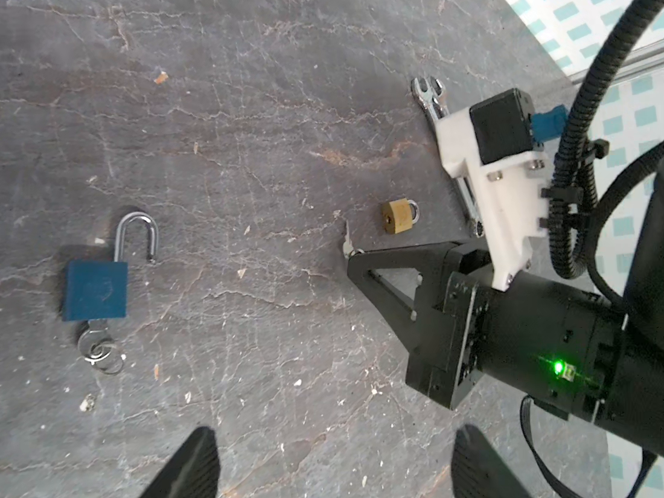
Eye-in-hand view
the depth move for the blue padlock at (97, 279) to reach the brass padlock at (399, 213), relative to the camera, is farther
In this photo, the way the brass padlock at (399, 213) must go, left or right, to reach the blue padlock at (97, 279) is left.
